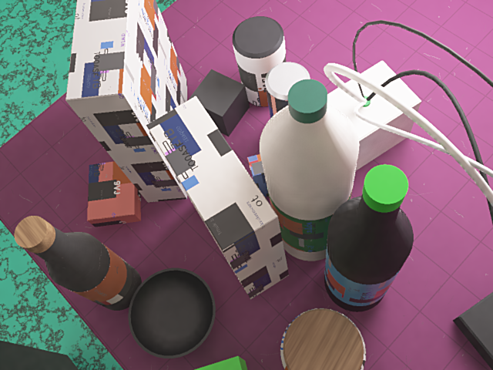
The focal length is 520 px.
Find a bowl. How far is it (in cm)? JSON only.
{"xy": [172, 313], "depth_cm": 64.6}
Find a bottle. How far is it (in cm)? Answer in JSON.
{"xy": [368, 241], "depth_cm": 42.5}
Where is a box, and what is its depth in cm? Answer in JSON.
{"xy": [223, 195], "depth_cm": 46.7}
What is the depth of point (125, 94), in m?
0.480
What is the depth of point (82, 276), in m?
0.527
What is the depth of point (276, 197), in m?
0.497
